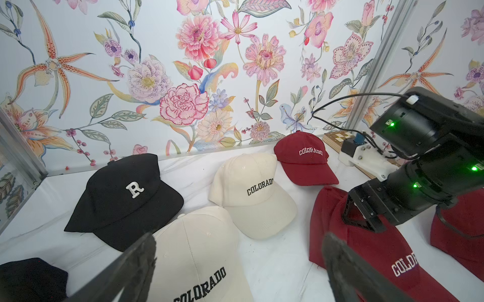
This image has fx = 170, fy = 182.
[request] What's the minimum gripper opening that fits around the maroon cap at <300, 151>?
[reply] 15.3 centimetres wide.
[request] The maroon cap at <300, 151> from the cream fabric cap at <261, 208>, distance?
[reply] Around 23.5 centimetres, point to point.
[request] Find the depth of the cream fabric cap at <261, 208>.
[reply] Roughly 41.7 centimetres.
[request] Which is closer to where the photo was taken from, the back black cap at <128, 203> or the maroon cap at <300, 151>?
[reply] Looks like the back black cap.
